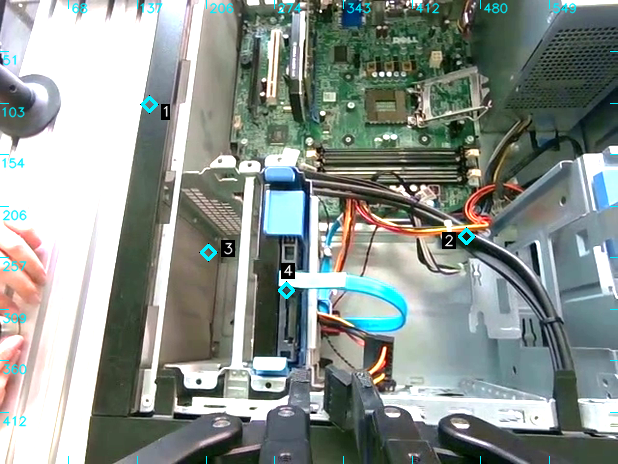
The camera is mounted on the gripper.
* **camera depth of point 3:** 34.4 cm
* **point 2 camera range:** 26.6 cm
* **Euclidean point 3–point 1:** 15.1 cm
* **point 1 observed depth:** 22.5 cm
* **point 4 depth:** 20.9 cm
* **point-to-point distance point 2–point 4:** 13.8 cm
